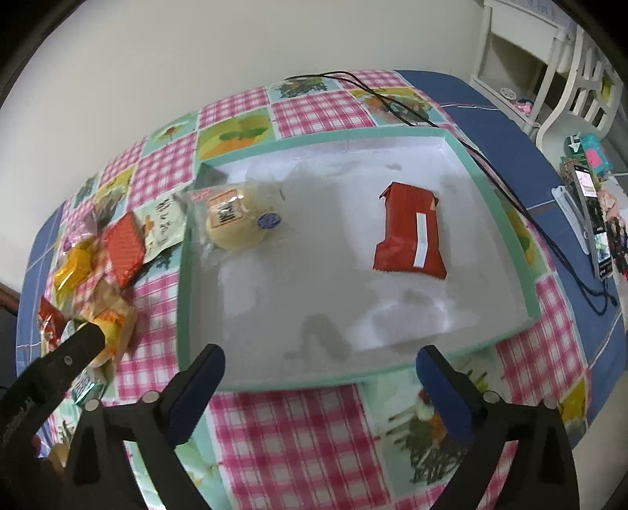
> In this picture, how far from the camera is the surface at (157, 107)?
290 mm
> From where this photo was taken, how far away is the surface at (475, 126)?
261 mm
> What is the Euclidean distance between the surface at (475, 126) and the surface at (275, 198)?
333 mm
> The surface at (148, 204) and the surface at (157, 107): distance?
233 mm
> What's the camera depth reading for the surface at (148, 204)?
254 mm
